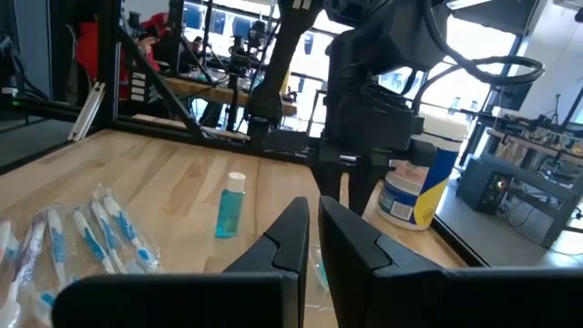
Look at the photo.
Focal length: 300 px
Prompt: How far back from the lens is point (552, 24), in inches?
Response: About 140.2 inches.

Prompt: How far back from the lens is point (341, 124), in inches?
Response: About 11.8 inches.

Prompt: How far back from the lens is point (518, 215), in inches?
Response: About 120.0 inches.

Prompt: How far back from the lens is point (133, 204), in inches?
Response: About 17.1 inches.

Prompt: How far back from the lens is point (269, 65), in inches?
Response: About 24.7 inches.

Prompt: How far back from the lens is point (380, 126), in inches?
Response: About 11.2 inches.

